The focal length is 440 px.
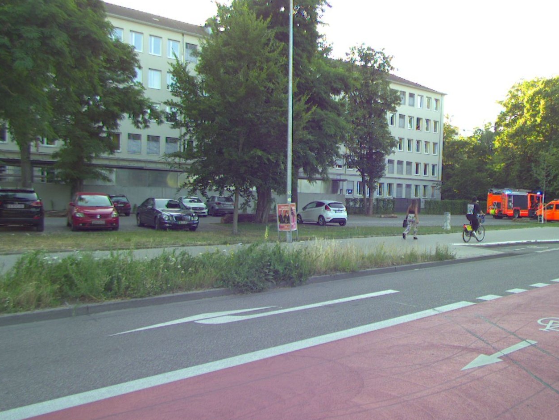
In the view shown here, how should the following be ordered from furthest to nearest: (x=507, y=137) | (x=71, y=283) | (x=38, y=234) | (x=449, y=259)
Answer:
(x=507, y=137) → (x=38, y=234) → (x=449, y=259) → (x=71, y=283)

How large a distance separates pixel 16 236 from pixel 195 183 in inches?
232

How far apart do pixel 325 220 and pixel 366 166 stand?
19323 mm

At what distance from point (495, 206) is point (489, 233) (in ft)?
95.2

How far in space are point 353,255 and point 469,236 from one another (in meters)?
10.7

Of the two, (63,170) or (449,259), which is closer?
(449,259)

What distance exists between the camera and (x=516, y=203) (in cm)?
4536

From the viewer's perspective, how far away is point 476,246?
48.6 ft

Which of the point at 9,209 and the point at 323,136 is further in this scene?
the point at 323,136

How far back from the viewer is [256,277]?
8.11m

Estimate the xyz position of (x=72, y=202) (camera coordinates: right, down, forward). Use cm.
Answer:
(-869, -30, 1959)

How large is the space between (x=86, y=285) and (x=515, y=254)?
12458mm

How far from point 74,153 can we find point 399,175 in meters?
43.7

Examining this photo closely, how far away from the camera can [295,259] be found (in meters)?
9.02

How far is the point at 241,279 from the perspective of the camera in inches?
310

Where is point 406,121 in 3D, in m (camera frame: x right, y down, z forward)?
(18.28, -12.19, 62.18)

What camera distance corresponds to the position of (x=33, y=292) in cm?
669

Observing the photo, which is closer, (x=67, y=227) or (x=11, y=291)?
(x=11, y=291)

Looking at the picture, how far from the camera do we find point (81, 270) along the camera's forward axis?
7384 mm

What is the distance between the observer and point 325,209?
25229 mm

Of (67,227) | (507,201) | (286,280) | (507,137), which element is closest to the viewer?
(286,280)

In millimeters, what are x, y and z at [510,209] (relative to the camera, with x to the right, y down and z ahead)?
(24305, -80, 44628)

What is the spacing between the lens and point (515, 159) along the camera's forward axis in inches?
2454
